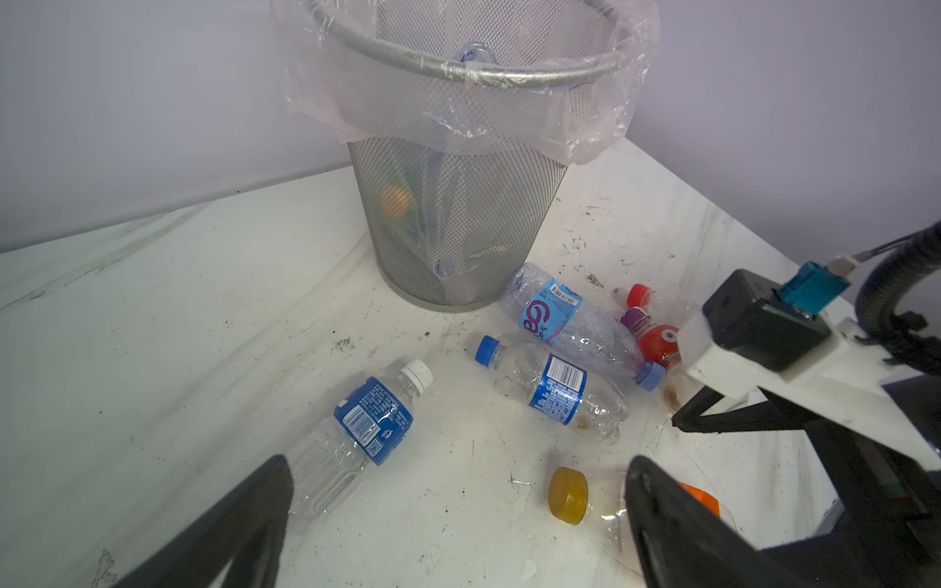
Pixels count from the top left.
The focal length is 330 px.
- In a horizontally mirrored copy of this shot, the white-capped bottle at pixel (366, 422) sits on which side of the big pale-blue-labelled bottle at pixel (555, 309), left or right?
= right
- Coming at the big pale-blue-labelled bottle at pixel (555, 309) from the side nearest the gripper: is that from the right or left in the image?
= left
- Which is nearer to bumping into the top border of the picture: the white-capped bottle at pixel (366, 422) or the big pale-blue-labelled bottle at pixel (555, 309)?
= the big pale-blue-labelled bottle
